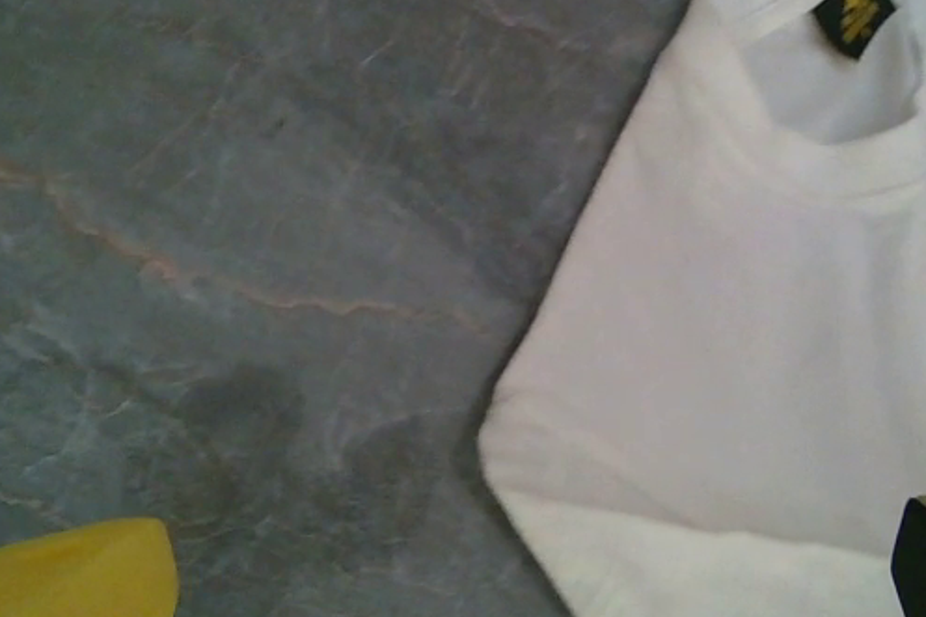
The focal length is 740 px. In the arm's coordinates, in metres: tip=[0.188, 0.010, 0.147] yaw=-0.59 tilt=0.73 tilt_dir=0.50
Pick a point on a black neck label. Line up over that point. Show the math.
Black neck label: at (854, 10)
Spot straight below the gripper: (362, 460)
Offset right in the image: about 0.206 m
Offset up in the image: about 0.181 m
Image right, in the arm's axes = (cos(yaw), sin(yaw)) = (cos(-0.59), sin(-0.59)) = (0.831, -0.556)
Image up, in the arm's axes = (-sin(yaw), cos(yaw)) = (0.556, 0.831)
Move = offset right * image right + offset up * image up = 0.206 * (0.831, -0.556) + 0.181 * (0.556, 0.831) = (0.272, 0.036) m
New position = tip + move = (0.188, 0.010) + (0.272, 0.036) = (0.460, 0.046) m
Length of the move = sqrt(0.272^2 + 0.036^2) = 0.274 m
Lined up already (within 0.02 m)? 0.274 >= 0.02, so no
